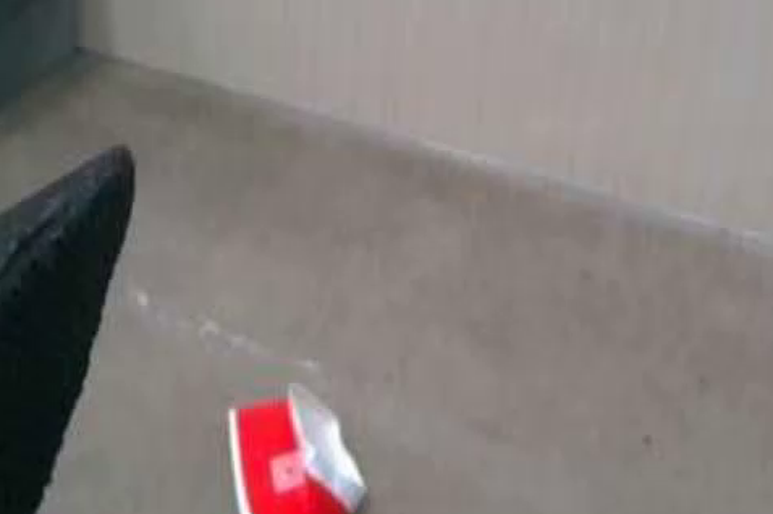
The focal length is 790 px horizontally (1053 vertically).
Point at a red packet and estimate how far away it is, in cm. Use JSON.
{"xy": [293, 467], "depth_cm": 64.9}
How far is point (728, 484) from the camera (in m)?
0.740
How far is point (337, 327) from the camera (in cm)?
84.8
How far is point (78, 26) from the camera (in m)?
1.288
